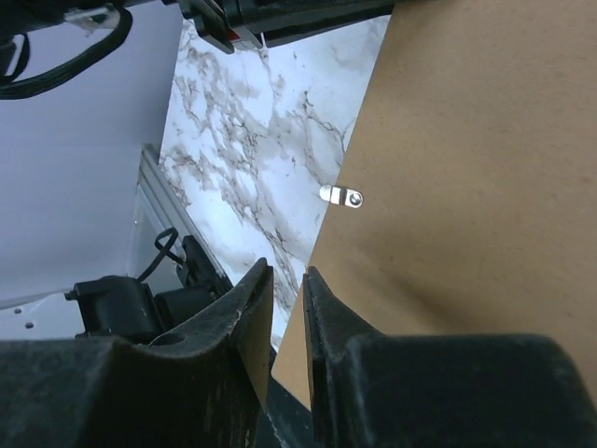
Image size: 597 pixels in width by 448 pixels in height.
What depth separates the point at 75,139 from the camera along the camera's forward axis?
0.51 meters

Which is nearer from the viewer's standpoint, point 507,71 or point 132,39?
point 507,71

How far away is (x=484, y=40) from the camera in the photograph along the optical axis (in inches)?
4.68

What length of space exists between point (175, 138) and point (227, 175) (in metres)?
0.14

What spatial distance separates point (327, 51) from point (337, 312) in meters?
0.22

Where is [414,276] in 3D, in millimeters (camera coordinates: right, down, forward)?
(46, 20, 147)

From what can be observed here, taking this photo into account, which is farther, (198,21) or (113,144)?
(113,144)

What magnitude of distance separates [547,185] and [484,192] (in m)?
0.02

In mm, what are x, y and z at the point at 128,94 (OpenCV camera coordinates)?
(-242, -184, 506)

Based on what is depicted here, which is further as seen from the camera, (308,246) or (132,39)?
(132,39)

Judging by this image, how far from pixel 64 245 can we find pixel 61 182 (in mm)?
124

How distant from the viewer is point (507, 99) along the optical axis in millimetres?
117

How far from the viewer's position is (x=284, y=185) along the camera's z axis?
0.32m

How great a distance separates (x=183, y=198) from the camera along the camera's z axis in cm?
47.9

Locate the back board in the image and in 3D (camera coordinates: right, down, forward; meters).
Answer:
(466, 168), at (0.058, -0.021, 0.128)

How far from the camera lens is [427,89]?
5.30 inches

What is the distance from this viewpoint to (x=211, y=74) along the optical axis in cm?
39.2

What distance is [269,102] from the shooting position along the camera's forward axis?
0.32m
